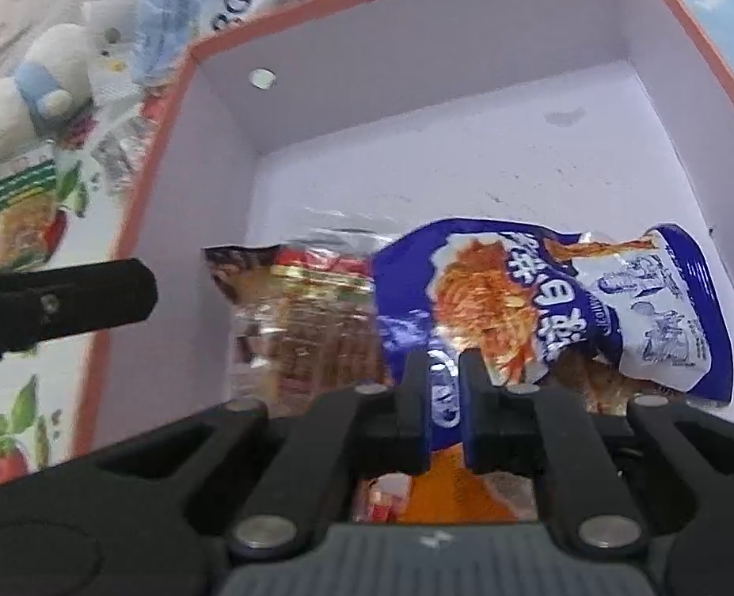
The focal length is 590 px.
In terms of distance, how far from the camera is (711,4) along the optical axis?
367 mm

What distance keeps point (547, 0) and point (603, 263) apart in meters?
0.194

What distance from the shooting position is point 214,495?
0.074 m

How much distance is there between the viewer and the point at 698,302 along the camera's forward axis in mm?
250

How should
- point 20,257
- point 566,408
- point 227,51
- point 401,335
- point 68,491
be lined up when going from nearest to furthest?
point 68,491 < point 566,408 < point 401,335 < point 227,51 < point 20,257

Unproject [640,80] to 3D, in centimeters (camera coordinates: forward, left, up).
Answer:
(35.1, -18.6, 14.7)

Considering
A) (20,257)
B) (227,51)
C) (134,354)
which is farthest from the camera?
(20,257)

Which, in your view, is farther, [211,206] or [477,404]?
[211,206]

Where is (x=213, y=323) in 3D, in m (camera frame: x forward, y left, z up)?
(0.353, 0.094, -0.017)

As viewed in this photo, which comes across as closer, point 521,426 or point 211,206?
point 521,426

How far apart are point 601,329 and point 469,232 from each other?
8.3cm

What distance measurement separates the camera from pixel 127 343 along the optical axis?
277 millimetres

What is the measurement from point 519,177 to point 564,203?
0.037 meters

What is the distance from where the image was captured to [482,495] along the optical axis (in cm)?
22.9

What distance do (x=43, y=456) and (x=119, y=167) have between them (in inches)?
9.91

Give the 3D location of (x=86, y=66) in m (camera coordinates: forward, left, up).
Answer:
(0.564, 0.319, 0.244)

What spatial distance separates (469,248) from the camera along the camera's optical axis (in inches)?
10.66

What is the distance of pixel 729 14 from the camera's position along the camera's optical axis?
356mm

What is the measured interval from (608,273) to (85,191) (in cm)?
48.7

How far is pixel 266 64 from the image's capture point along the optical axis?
38.6 cm

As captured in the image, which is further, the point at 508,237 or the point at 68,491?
the point at 508,237

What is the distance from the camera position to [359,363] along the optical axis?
0.945ft

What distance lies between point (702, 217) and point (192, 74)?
13.37 inches
